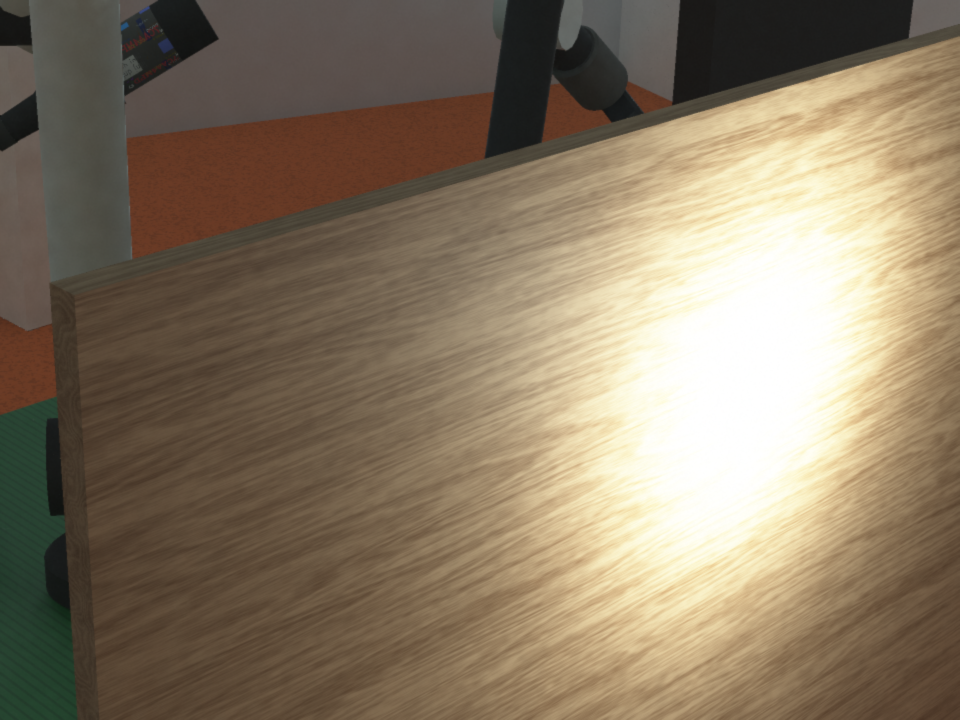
how far is it the surface at column 458, row 459 to the surface at column 60, row 509
Roughly is fine.
~0.60 m
What's the camera depth reading for the surface at column 60, row 509? Roughly is fine.
~1.59 m
Quick check: how far is the surface at column 128, row 227 from the surface at column 575, row 220? Roughly is fine.
~0.50 m
What's the camera's distance to the surface at column 354, row 458? Roughly is fine.
~1.03 m
If I'm looking through this camera, how far away is the surface at column 49, row 567? Roughly is fine.
~1.62 m
Is the distance from the camera to the surface at column 575, row 220 greater than the distance to the surface at column 128, row 227? True or false?
False
distance from camera to the surface at column 458, row 459? Roughly is fine.
~1.10 m
